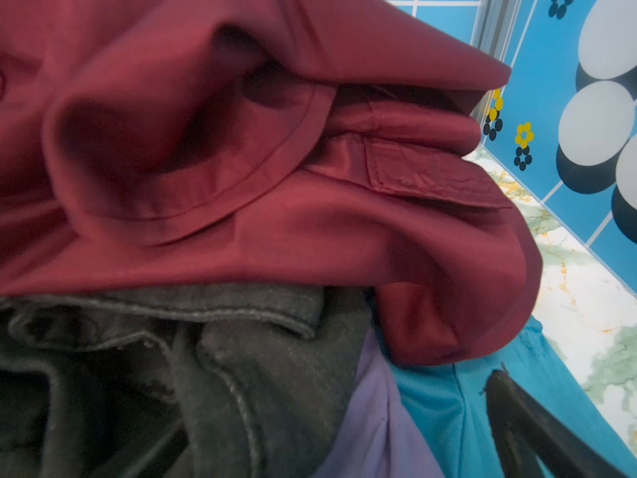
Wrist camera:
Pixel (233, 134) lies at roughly 3.2 in from the camera.
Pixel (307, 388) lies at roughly 3.2 in from the camera.
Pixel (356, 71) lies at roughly 3.4 in from the camera.
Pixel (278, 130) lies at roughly 3.2 in from the camera.
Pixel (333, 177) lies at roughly 3.5 in from the camera.
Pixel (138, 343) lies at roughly 4.2 in from the camera.
